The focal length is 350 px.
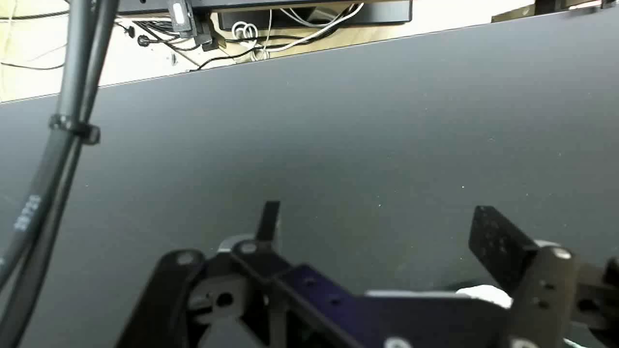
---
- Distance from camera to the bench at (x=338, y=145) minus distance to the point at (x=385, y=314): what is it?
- ~391 millimetres
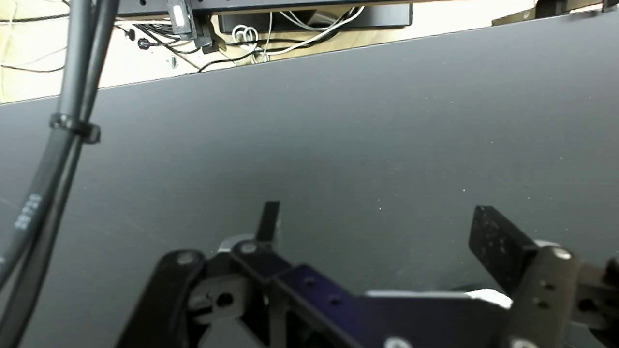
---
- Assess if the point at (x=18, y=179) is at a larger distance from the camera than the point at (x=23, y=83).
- no
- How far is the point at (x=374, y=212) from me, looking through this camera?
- ~499 millimetres
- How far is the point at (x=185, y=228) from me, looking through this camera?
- ~477 millimetres
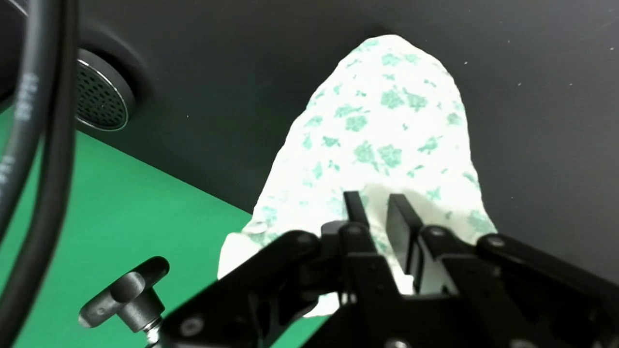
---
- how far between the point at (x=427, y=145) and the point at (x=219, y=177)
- ~336 millimetres
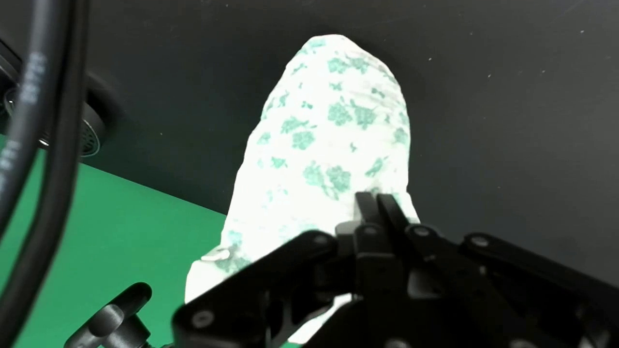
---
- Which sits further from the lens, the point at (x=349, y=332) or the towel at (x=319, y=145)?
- the towel at (x=319, y=145)
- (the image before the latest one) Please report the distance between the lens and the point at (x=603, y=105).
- ~276 millimetres
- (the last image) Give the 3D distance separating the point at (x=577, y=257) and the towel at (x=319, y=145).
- ~399 millimetres
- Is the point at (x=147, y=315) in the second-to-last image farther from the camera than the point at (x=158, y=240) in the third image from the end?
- no
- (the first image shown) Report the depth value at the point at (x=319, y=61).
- ~440 millimetres
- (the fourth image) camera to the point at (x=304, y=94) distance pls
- ~197 millimetres
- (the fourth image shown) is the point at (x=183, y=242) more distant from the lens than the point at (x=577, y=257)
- yes
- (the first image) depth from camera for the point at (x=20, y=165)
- ~433 millimetres
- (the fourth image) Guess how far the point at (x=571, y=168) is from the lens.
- ~317 millimetres
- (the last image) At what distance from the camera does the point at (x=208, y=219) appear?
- ~504 millimetres
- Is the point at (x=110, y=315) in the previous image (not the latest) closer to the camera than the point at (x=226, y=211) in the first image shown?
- yes
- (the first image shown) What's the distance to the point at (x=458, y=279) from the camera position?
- ~550 millimetres
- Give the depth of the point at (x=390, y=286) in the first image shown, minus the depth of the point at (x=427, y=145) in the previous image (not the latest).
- 360 millimetres
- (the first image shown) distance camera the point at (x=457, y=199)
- ~512 millimetres
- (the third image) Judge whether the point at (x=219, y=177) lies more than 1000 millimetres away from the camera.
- no
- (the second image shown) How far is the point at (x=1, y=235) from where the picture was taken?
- ~450 millimetres
